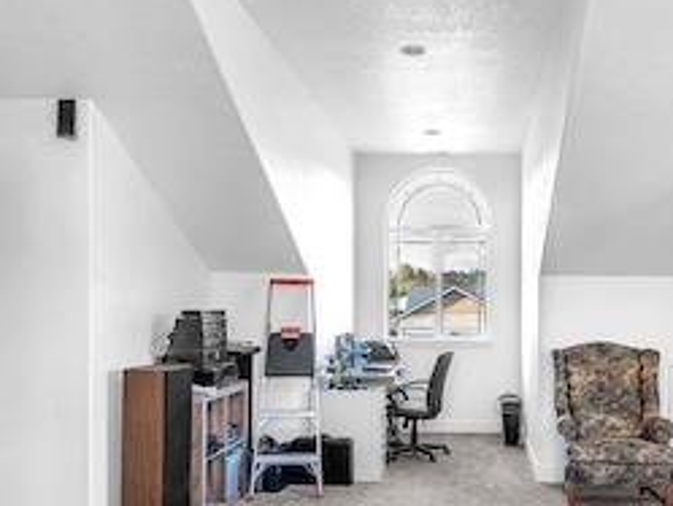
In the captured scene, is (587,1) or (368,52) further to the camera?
(368,52)

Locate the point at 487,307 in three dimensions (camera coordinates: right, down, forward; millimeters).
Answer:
(1671, 599, 7455)

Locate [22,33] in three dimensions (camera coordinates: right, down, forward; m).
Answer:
(-1.47, -1.03, 3.86)

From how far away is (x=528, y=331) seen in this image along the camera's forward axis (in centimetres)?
559

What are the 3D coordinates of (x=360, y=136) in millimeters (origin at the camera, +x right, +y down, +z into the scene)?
(284, -1066, 6836)

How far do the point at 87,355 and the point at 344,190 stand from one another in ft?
11.5

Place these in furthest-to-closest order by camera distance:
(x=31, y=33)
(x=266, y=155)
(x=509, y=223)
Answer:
(x=509, y=223) → (x=266, y=155) → (x=31, y=33)

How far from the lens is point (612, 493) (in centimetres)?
452

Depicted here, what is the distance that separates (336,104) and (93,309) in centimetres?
260

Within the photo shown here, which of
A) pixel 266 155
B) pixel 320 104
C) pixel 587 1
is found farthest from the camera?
pixel 320 104

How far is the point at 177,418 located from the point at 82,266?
1.00 meters

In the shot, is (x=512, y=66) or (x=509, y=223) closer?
(x=512, y=66)

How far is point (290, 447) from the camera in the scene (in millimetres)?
5340

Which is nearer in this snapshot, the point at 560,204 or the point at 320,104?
the point at 560,204

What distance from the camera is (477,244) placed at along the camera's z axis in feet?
24.9

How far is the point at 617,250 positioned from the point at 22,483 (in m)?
3.94

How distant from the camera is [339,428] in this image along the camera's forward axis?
17.6 ft

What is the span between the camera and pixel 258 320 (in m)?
5.61

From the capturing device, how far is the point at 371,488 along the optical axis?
5.06 m

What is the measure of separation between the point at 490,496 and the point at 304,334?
5.99 feet

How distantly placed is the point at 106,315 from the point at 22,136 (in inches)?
41.6

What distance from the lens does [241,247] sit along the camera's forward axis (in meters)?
5.36

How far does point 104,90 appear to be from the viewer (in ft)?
13.5
